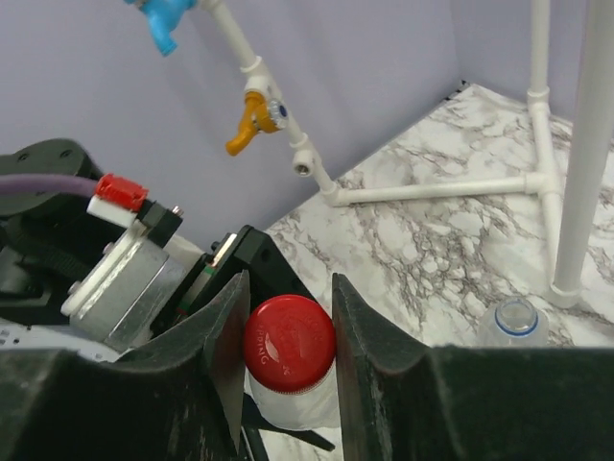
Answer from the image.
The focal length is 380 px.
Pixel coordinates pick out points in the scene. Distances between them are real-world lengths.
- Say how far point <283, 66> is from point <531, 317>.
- ~54.8 centimetres
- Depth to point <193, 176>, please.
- ~69.2 centimetres
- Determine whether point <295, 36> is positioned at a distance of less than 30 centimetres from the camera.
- No
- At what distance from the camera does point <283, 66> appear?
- ~64.7 centimetres
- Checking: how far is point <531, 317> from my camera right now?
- ~28.8 centimetres
